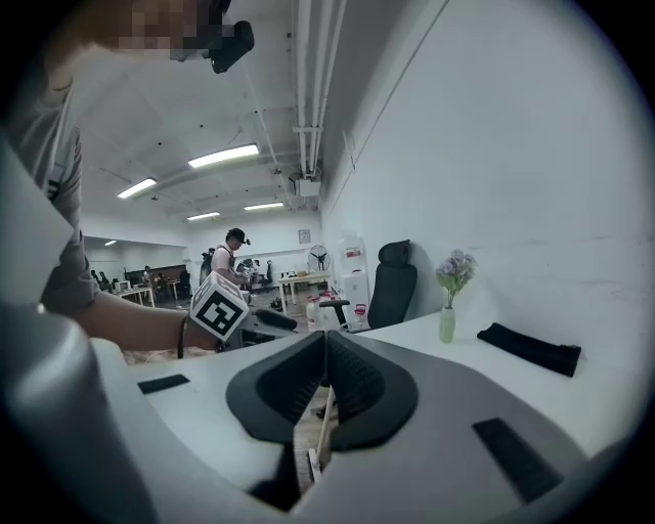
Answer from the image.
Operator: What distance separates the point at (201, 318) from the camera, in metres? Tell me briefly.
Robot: 0.19 m.
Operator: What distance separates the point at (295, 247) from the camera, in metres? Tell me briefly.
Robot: 5.03 m.
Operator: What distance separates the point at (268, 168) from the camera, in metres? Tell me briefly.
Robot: 3.50 m.
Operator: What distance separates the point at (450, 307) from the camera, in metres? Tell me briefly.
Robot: 0.44 m.
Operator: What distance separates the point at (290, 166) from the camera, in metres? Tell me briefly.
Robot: 3.38 m.
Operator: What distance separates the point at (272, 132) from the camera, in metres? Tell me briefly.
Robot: 2.49 m.
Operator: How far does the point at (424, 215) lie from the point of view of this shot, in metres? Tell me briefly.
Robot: Depth: 0.79 m.
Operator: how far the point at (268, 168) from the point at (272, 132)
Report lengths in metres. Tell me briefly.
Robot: My estimate is 1.11 m.
